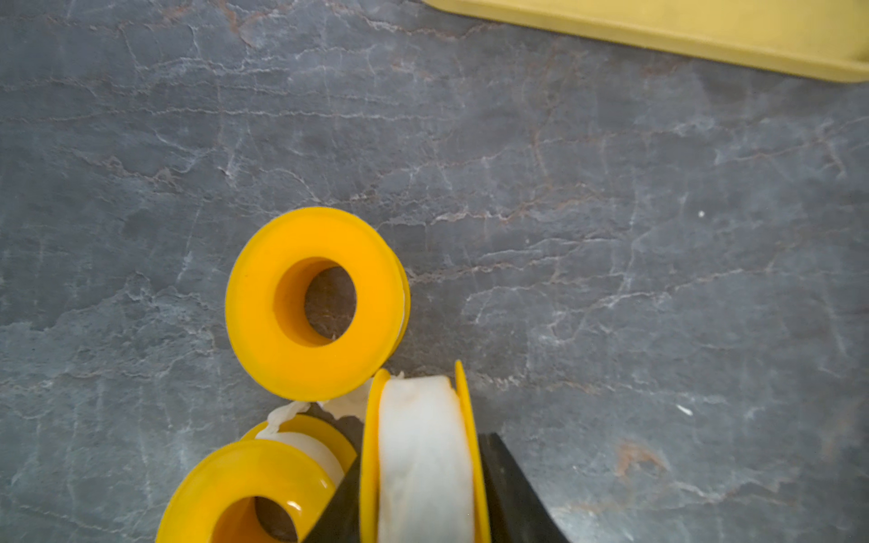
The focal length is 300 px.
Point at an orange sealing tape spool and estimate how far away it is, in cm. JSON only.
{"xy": [309, 368], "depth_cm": 9.6}
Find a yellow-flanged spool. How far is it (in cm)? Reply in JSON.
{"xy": [369, 478], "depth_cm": 6.8}
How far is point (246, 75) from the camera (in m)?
0.132
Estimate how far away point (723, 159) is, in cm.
12.3
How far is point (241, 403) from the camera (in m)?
0.119
